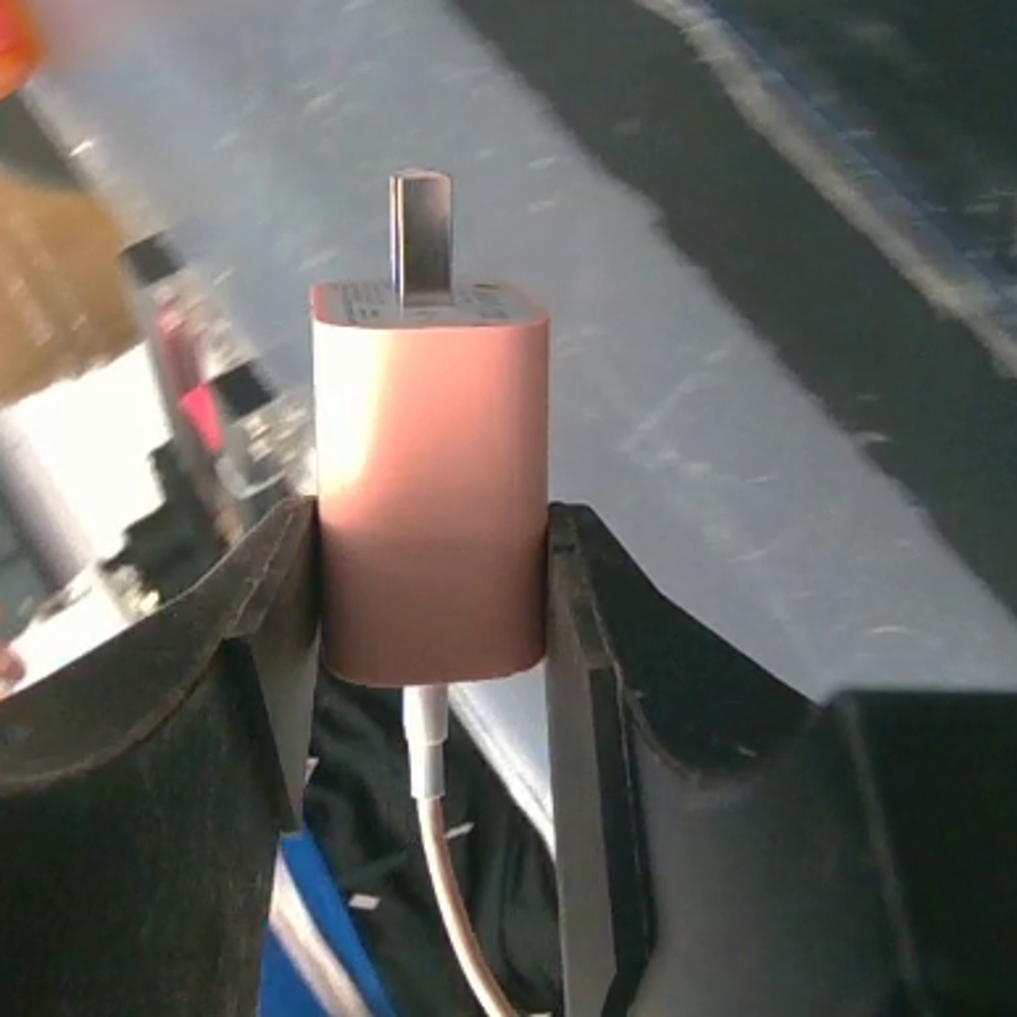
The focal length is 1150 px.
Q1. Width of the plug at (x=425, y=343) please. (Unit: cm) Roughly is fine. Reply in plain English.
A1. For the plug at (x=425, y=343), the width is 3 cm.

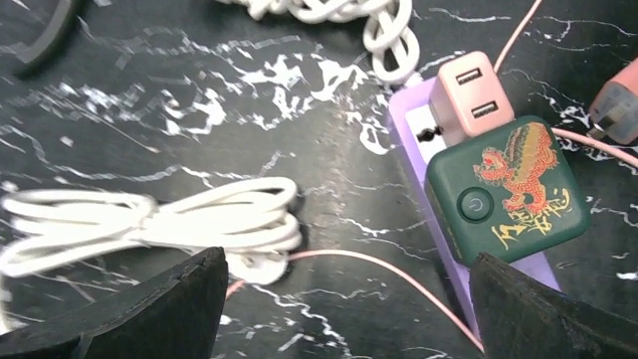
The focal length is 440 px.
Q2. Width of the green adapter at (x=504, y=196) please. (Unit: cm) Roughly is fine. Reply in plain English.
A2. For the green adapter at (x=504, y=196), the width is 6 cm.

